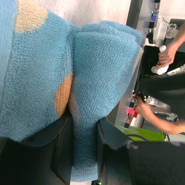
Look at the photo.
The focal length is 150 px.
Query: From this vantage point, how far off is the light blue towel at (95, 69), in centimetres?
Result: That's 11.5cm.
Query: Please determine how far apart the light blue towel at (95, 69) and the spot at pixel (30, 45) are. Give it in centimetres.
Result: About 4.9cm apart.
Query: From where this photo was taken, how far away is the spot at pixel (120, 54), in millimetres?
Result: Looks like 114mm.
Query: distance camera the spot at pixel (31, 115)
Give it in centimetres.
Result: Depth: 9.6cm.
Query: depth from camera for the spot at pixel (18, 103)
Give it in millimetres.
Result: Depth: 85mm.
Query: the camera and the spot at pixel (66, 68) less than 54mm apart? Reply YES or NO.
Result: NO
